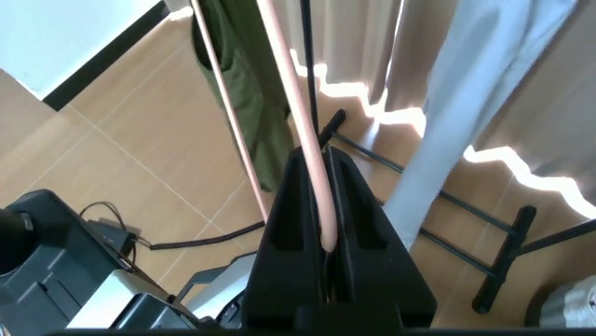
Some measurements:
[request] Can you tell if the surface at (207, 187) is more than 2.7 metres away from the camera? True or false?
[reply] False
[request] Does the surface at (355, 113) fall at a range of less than 0.63 metres from the camera? True or false?
[reply] False
[request] Of the two, the surface at (197, 196) and the surface at (132, 87), which is closest to the camera?
[reply] The nearer one is the surface at (197, 196).
[request] How far do you reckon the surface at (378, 167) is from the surface at (132, 87)?
[reply] Estimated: 1.23 metres.
